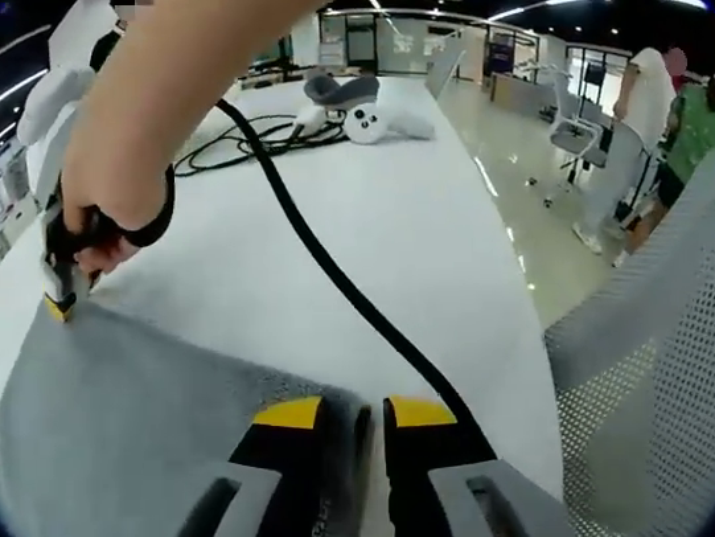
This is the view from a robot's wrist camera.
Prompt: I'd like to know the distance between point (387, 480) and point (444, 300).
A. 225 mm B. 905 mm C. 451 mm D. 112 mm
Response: D. 112 mm

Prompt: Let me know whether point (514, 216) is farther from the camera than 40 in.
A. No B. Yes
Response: B. Yes

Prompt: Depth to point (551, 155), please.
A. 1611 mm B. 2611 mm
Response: B. 2611 mm

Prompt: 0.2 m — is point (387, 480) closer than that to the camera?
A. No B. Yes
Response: B. Yes

